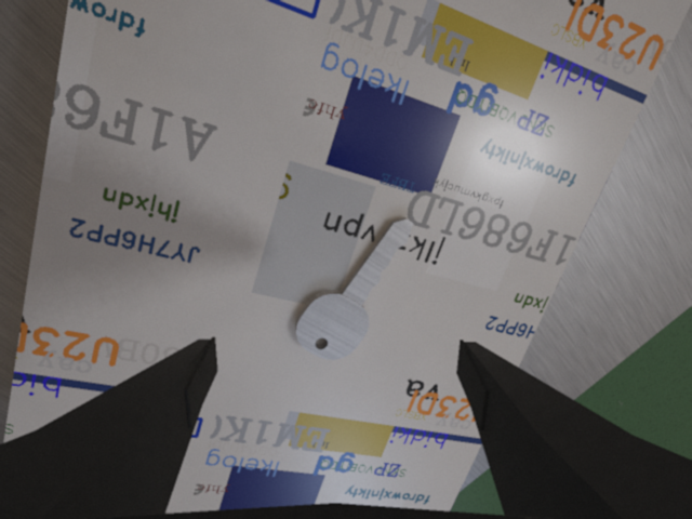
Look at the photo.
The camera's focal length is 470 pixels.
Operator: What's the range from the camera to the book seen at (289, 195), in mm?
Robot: Approx. 130 mm.
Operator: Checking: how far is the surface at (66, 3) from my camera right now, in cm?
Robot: Approx. 13 cm.
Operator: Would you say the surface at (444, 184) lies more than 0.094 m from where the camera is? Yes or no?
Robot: Yes.
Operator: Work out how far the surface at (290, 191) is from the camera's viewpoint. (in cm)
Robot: Approx. 13 cm.
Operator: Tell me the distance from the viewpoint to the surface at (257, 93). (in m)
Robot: Approx. 0.12 m.
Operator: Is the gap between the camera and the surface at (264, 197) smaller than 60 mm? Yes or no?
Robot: No.
